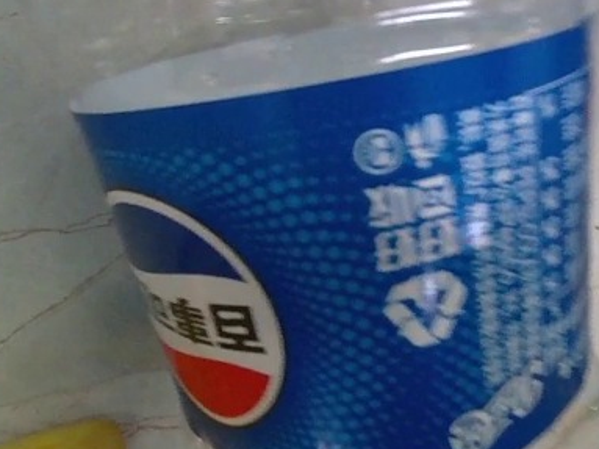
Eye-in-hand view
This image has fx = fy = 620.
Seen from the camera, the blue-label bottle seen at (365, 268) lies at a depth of 5.0 centimeters.
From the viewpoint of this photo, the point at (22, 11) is 8.3 centimeters away.
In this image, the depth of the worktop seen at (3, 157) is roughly 8.5 centimeters.
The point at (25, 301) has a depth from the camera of 8.9 centimeters.
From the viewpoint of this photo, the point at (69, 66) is 8.7 centimeters away.
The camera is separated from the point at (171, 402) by 10.2 centimeters.
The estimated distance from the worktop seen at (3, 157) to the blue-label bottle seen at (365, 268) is 5.7 centimeters.
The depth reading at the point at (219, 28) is 9.7 centimeters.
